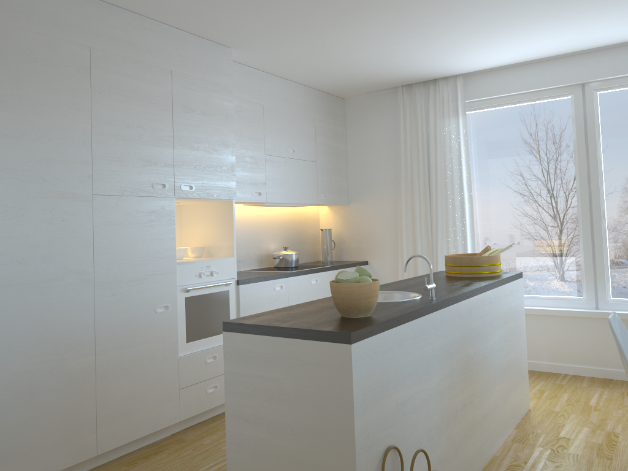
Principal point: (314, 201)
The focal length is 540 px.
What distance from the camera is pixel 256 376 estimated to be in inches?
82.2

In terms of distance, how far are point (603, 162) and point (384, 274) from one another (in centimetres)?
227

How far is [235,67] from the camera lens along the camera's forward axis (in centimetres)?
445

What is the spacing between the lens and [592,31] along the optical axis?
4057 mm

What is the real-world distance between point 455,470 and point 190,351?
6.10ft

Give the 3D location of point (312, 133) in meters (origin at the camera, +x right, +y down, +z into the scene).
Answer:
(-0.02, -0.67, 5.34)

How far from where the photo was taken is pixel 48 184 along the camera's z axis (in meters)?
2.87

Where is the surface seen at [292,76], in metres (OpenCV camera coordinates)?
(-0.20, -1.14, 4.97)

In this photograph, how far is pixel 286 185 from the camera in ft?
16.2

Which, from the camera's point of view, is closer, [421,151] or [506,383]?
[506,383]

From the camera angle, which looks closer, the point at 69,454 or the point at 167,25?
the point at 69,454

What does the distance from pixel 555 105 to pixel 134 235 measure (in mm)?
3700

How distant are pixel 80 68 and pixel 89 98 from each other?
17cm

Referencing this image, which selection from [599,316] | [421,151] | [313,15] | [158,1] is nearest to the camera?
[158,1]

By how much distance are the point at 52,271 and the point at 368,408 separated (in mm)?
1864

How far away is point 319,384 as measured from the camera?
6.31ft

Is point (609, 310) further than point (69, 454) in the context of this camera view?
Yes

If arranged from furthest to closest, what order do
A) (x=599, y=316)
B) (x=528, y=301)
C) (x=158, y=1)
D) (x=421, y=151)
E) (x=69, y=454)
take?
(x=421, y=151)
(x=528, y=301)
(x=599, y=316)
(x=158, y=1)
(x=69, y=454)

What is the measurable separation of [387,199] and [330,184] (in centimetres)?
61

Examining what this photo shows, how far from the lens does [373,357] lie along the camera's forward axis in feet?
6.50

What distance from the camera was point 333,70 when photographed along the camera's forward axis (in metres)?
4.82

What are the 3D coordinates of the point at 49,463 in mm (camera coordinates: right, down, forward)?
(-1358, 1348, 2785)

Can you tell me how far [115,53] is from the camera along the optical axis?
3.26 m
